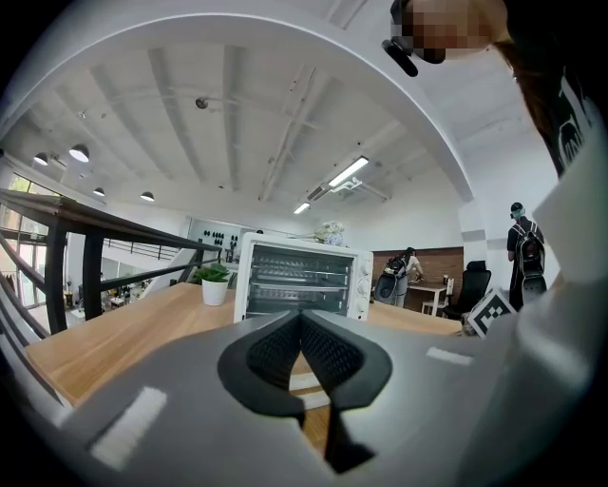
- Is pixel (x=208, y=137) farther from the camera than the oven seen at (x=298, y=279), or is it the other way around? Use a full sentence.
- Comparing how far pixel (x=208, y=137) and the oven seen at (x=298, y=279) are from the camera, the farther is pixel (x=208, y=137).
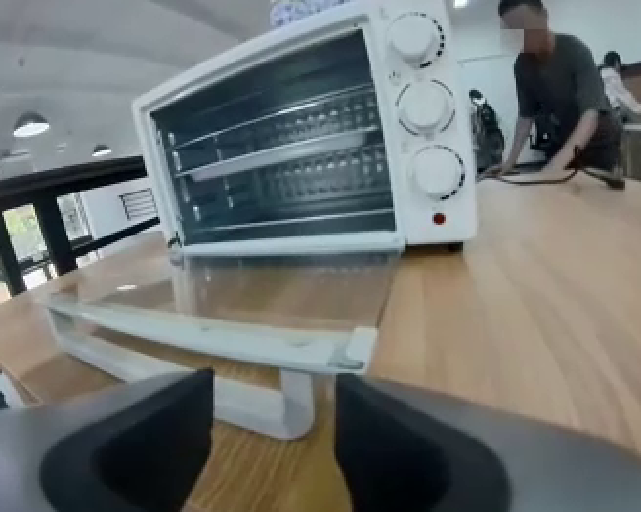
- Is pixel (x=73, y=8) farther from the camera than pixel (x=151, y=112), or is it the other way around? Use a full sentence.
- Comparing how far pixel (x=73, y=8) and pixel (x=151, y=112) are from the camera, the farther is pixel (x=73, y=8).
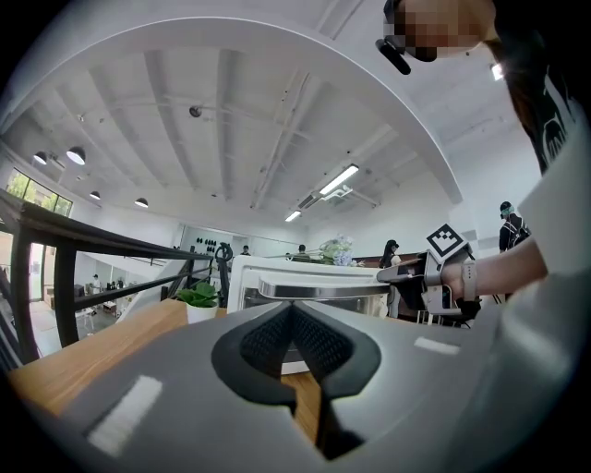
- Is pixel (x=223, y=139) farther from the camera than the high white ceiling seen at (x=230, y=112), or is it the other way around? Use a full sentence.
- Comparing how far pixel (x=223, y=139) and the high white ceiling seen at (x=230, y=112) are from the camera, the farther is pixel (x=223, y=139).
